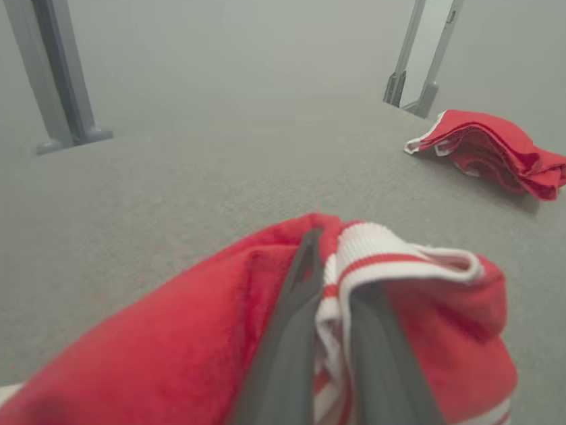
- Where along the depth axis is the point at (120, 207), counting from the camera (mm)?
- around 245mm
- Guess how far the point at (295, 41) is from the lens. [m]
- around 0.793m
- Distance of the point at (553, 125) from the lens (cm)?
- around 76.4cm
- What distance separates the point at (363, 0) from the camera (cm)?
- around 85.7cm
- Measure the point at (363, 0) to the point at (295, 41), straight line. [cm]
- around 25.1cm
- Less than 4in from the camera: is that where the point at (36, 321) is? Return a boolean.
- false
